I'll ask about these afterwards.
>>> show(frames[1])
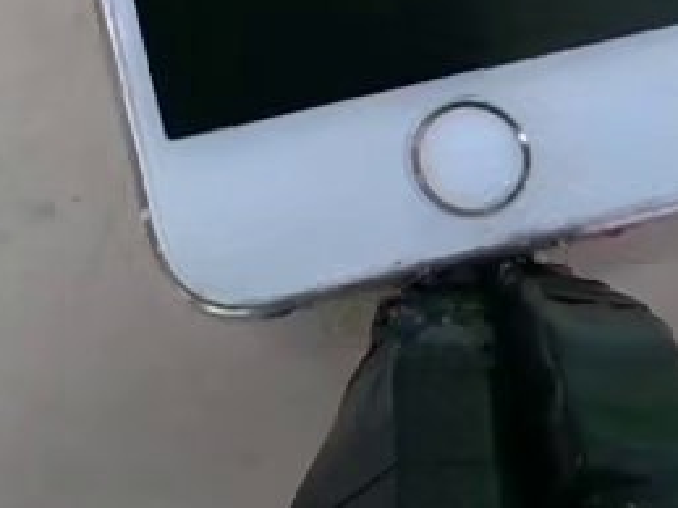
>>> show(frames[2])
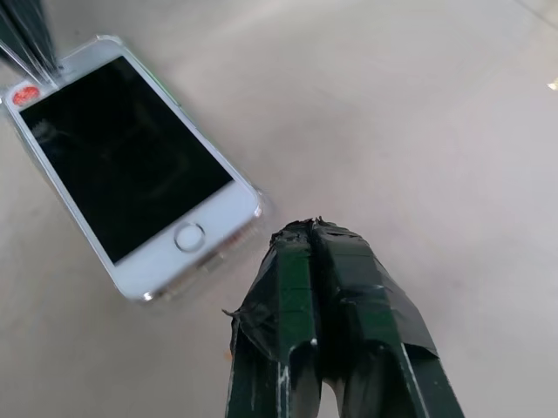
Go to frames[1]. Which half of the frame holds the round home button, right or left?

Right.

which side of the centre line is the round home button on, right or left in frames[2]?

Left.

